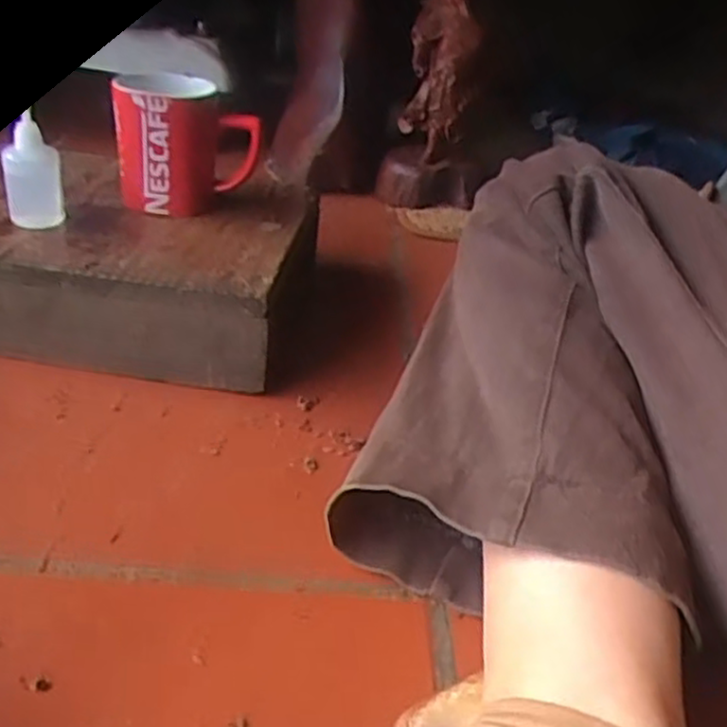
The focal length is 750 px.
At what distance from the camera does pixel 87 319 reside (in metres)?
0.497

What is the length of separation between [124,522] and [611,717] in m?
0.263

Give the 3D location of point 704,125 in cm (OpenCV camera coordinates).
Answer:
(50.5, -35.2, 110.5)

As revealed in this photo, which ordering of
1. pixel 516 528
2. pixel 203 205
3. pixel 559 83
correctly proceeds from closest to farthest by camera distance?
pixel 516 528, pixel 203 205, pixel 559 83

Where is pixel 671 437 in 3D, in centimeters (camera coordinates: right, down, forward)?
(14.4, 3.5, 34.9)

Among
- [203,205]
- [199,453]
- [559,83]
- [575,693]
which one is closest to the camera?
[575,693]

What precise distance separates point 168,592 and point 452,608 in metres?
0.143

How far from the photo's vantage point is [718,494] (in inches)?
12.72

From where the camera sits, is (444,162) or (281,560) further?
(444,162)

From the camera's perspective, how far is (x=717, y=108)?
3.565ft

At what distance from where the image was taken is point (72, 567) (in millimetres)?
377

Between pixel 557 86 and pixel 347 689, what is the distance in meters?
0.966

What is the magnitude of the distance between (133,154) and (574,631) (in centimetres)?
45.7

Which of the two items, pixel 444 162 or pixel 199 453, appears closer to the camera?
pixel 199 453

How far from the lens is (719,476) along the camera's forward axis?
12.75 inches

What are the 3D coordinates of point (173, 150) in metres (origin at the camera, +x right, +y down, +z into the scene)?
(-0.141, -0.158, 0.556)

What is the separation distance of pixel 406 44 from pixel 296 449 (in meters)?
0.652

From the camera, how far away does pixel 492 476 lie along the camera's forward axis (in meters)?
0.342

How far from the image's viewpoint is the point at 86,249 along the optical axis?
51.2 cm

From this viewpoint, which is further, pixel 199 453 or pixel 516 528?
pixel 199 453

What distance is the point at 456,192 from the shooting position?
85.0 cm

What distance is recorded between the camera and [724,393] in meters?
0.332
